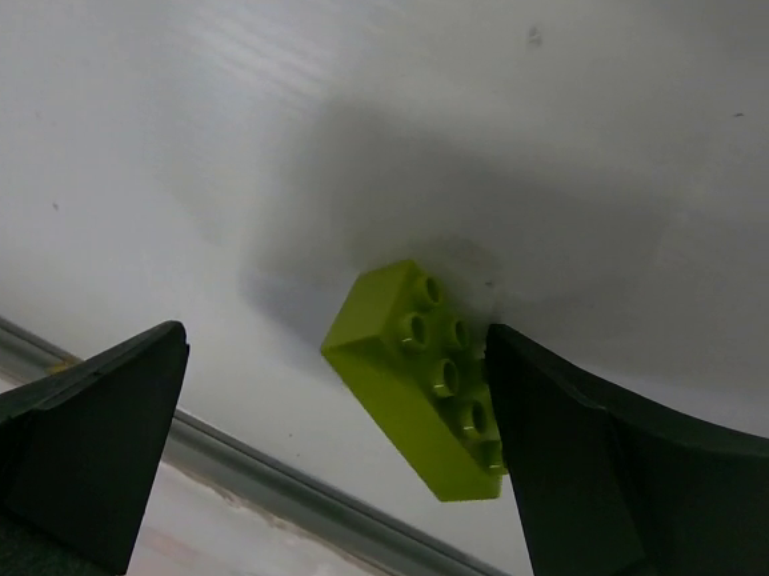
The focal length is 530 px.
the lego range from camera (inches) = 4.8
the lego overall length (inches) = 2.5
